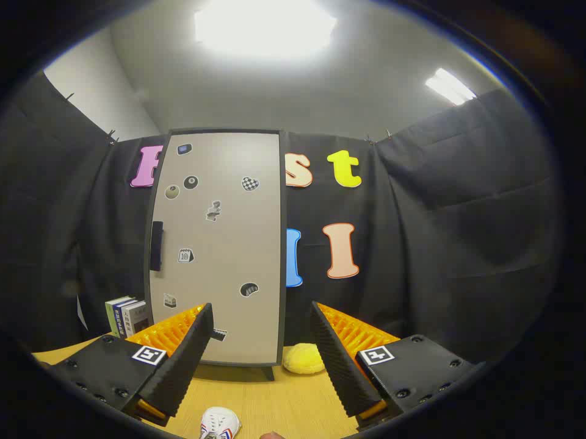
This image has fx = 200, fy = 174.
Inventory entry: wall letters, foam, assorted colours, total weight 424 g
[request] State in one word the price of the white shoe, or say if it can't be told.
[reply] Unknown
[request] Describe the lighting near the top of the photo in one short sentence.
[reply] A bright ceiling light is overexposed to a white glare.
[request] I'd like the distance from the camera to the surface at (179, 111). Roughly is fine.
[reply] About 1852 mm.
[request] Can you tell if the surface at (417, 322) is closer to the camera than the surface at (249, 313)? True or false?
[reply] False
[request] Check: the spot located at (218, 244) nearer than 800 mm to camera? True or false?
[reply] True
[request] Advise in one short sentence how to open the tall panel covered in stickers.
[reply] Grip the black handle on its left edge and pull gently.
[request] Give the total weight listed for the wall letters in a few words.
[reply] 424 g
